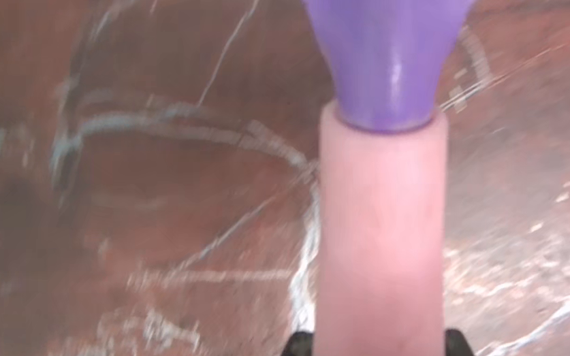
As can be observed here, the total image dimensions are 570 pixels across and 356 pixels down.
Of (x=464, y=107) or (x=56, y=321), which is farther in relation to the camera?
(x=56, y=321)

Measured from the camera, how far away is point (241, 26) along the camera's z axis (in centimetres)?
12.1

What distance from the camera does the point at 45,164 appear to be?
5.46 inches

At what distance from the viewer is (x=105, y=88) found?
0.423 feet

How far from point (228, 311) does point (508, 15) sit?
0.390ft

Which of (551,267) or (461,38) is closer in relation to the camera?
(461,38)

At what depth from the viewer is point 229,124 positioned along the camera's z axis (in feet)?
0.433

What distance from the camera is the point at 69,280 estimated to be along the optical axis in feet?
0.489

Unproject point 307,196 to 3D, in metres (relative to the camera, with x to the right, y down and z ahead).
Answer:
(0.008, 0.005, 0.140)

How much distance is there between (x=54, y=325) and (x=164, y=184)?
1.96 inches

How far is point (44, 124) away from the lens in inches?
5.30

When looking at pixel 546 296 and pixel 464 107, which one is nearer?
pixel 464 107

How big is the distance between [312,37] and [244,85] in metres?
0.022

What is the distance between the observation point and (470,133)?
0.446ft

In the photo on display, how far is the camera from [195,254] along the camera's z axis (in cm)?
14.6

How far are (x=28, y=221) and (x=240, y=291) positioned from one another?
6.0 cm

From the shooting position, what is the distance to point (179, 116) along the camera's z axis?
0.430 ft

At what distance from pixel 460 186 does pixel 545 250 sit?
4.6 cm

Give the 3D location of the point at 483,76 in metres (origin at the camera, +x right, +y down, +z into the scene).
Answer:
(0.060, -0.028, 0.129)

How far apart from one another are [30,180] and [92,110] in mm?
26

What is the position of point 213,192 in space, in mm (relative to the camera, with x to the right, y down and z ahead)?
(-19, 3, 139)
